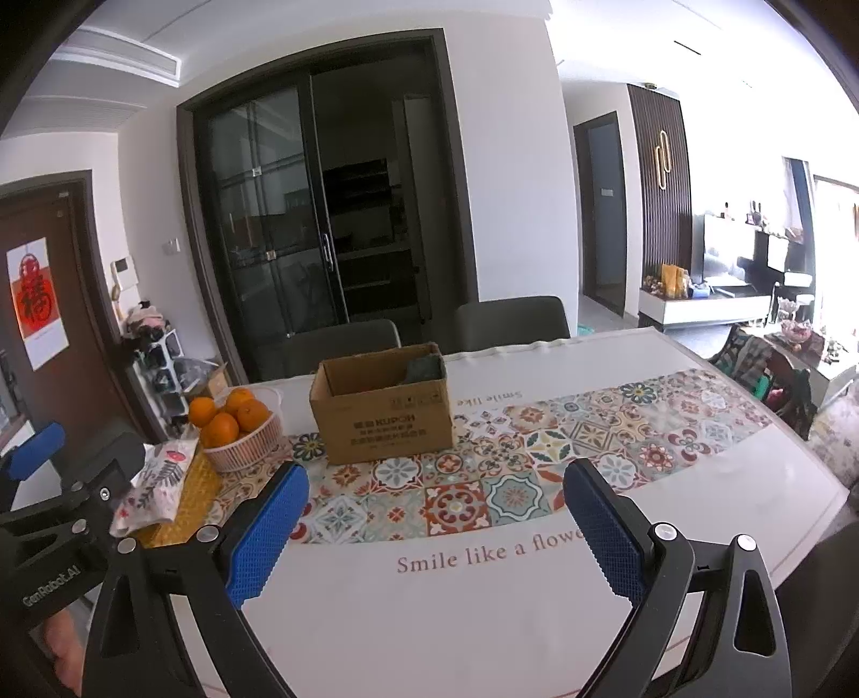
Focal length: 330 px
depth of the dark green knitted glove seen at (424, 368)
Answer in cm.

The dark green knitted glove seen at (424, 368) sits about 61.8 centimetres away.

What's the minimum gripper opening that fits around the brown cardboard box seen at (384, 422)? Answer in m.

I'd estimate 0.229 metres.

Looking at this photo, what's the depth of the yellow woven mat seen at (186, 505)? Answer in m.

Estimated at 0.416 metres.

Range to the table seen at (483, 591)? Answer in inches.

Somewhere near 13.5 inches.

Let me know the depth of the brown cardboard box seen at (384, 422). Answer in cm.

About 54.7 centimetres.

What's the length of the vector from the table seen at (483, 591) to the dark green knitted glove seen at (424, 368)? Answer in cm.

About 39.9 centimetres, straight-line.

